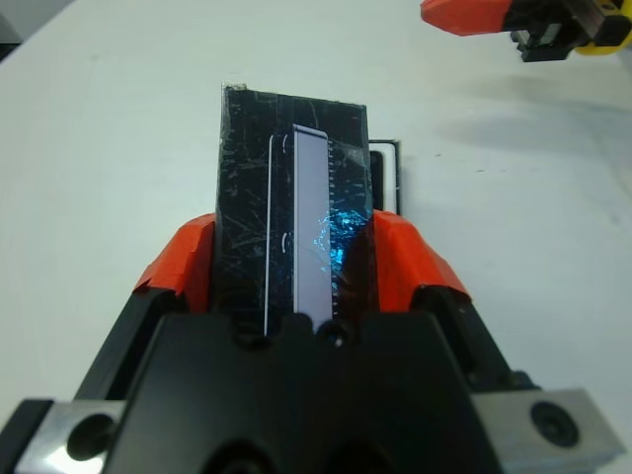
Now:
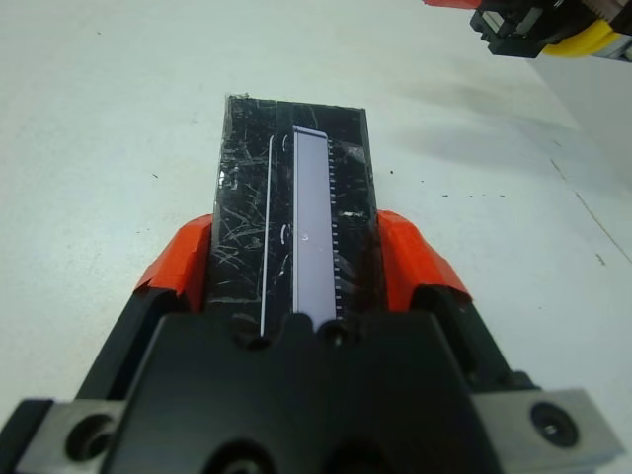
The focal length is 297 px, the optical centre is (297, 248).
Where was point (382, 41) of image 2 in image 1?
[458, 40]
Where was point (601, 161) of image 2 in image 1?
out of view
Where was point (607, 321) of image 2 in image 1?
[621, 269]
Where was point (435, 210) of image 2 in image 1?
[478, 185]
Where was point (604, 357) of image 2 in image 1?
[607, 295]
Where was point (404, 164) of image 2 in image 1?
[458, 150]
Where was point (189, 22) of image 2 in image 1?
[298, 55]
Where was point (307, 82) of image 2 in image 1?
[385, 91]
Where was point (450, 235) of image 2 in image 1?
[487, 203]
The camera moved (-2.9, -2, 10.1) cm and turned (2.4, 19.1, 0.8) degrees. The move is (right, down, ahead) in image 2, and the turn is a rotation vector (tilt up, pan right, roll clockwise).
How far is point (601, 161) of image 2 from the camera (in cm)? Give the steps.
Match in image 1: out of view, so can't triangulate
Depth by eye ≈ 25.7 cm
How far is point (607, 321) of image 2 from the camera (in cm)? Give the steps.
Match in image 1: (621, 269)
Lens distortion: too large to triangulate
Depth by eye ≈ 16.8 cm
